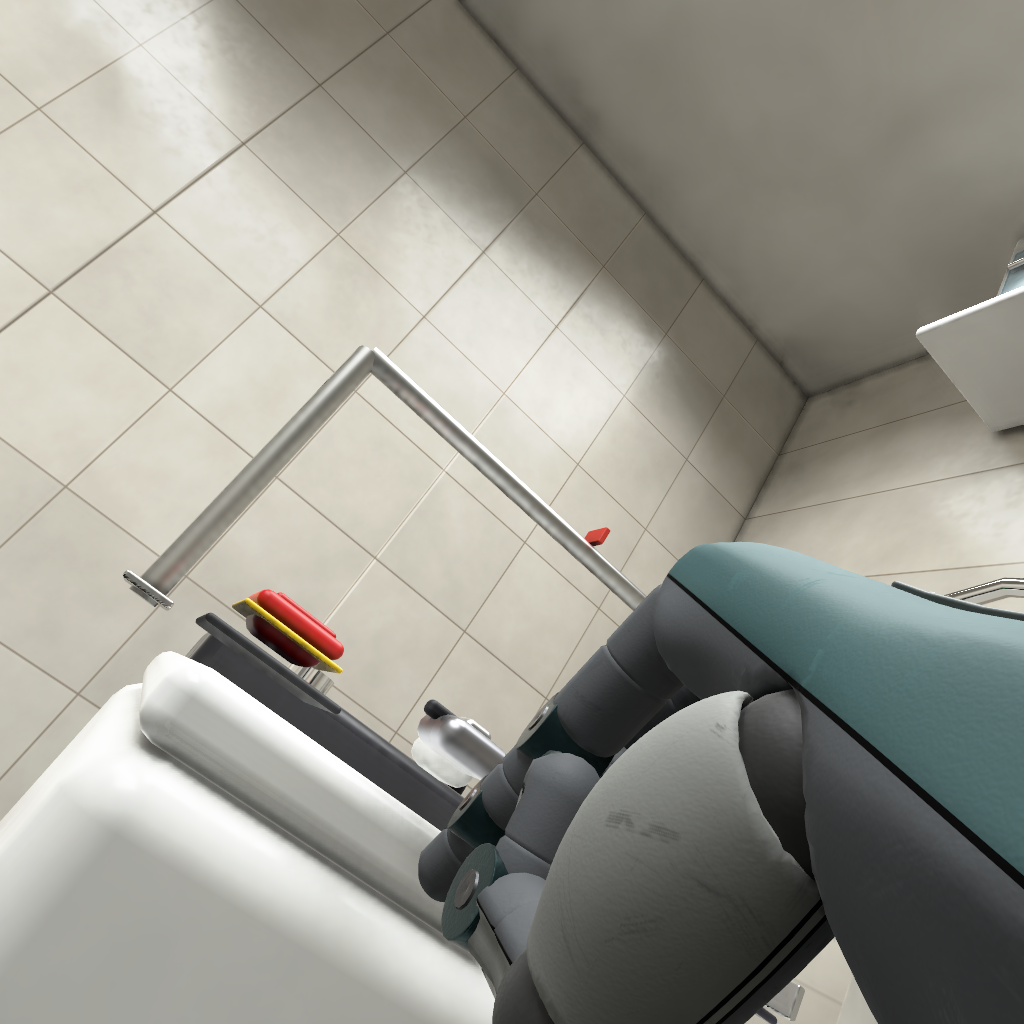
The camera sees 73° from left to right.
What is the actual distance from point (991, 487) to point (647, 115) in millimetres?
1406

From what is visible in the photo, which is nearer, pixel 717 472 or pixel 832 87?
pixel 832 87

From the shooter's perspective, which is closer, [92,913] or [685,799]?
[685,799]

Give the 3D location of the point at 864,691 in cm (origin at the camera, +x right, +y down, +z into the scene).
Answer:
(3.5, 1.8, 7.0)

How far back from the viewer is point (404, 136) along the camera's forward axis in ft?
6.397

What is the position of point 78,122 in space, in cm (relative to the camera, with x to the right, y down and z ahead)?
(-97.6, -87.7, 156.4)

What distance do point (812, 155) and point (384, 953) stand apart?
216.6cm

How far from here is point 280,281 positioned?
171.9 cm

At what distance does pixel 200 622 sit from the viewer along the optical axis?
1.630 feet

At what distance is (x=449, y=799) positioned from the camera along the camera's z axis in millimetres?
774

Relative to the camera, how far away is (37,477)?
1.419 meters

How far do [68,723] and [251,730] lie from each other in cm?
133.6

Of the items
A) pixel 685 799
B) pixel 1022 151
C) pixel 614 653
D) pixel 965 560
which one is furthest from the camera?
pixel 1022 151

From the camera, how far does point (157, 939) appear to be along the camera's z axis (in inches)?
10.85

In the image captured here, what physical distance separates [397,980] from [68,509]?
4.690ft

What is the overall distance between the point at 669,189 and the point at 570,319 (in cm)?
56.0

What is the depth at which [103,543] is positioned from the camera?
145.4cm

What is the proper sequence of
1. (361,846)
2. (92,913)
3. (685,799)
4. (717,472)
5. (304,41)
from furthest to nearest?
(717,472), (304,41), (361,846), (92,913), (685,799)

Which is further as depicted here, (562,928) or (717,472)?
(717,472)

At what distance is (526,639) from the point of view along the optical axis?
73.66 inches

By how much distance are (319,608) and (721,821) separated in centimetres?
164.1

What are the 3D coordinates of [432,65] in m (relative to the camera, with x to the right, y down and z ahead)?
(-0.233, -1.306, 2.033)

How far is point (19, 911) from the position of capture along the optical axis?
0.852 feet
